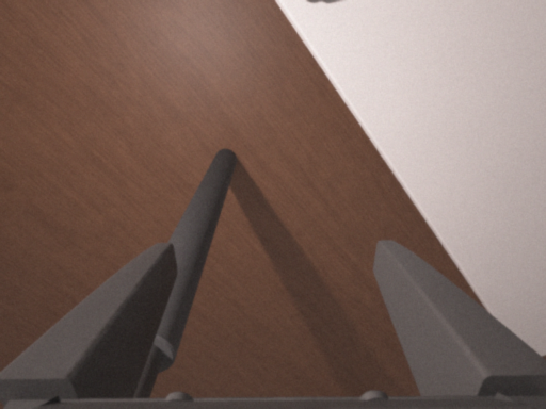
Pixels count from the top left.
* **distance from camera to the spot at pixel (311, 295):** 1.58 metres
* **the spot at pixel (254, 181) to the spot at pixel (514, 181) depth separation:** 0.96 metres
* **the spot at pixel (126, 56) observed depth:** 1.09 metres
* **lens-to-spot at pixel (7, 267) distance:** 1.49 metres
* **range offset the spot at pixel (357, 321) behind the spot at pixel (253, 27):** 0.61 metres
